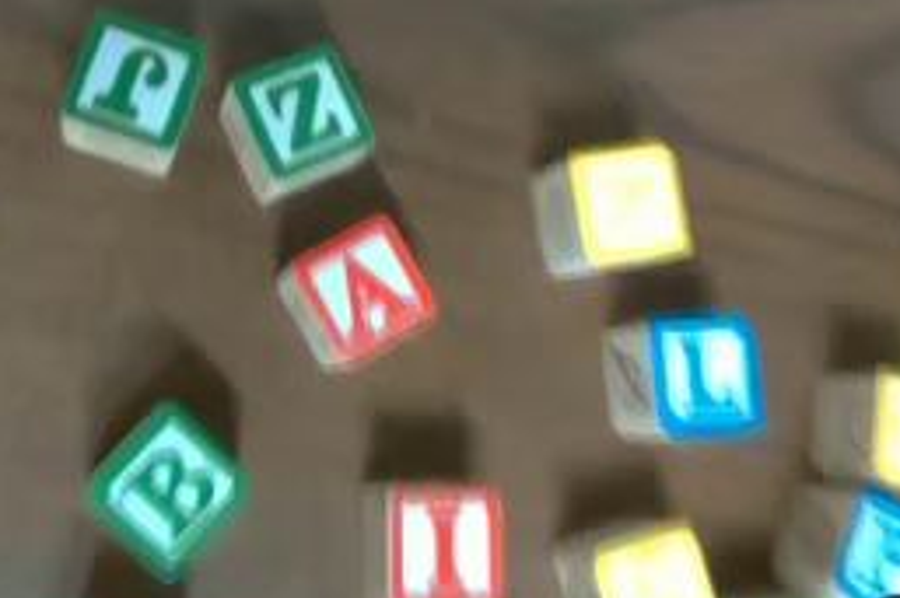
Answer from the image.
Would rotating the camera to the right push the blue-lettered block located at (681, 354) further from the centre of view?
No
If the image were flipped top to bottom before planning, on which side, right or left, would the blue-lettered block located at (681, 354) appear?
Right
